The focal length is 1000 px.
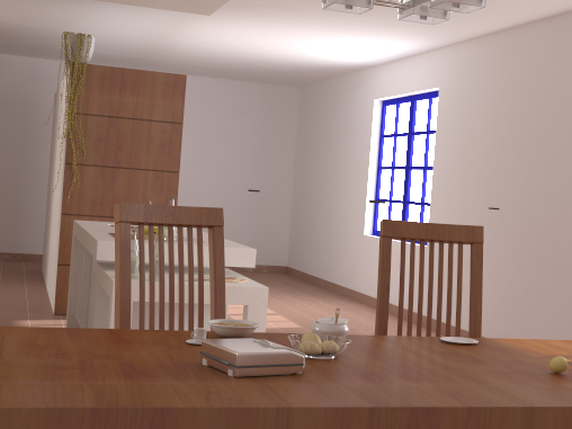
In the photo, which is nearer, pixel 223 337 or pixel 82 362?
pixel 82 362

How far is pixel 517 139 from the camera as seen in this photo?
7.34 m

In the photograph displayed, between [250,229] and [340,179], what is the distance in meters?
2.23

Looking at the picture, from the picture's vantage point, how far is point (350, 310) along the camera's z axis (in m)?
9.72

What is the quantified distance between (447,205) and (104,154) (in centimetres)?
288

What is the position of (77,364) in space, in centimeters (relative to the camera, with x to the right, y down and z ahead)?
(-43, 31, 211)

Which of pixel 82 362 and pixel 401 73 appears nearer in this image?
pixel 82 362

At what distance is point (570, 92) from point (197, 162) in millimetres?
7128

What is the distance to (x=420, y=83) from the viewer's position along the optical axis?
30.4ft

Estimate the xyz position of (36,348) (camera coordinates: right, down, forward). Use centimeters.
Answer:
(-55, 30, 227)

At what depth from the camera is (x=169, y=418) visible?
1762 mm

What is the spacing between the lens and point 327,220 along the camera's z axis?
38.8ft

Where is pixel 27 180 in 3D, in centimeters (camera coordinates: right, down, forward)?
(-315, -42, 1257)

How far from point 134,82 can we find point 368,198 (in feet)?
10.8

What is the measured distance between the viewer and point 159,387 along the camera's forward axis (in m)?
1.92

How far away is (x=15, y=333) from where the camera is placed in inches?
96.4

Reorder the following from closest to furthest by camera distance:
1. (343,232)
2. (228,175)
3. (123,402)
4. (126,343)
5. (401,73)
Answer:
1. (123,402)
2. (126,343)
3. (401,73)
4. (343,232)
5. (228,175)

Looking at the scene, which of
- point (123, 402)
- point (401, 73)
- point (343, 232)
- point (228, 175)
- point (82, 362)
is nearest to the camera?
point (123, 402)

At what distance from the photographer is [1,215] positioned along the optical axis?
41.0 feet

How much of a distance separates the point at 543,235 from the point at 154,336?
4833 mm

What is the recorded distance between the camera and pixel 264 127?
13283mm

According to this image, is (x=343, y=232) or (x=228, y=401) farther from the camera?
(x=343, y=232)

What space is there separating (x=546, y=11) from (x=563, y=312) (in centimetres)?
208
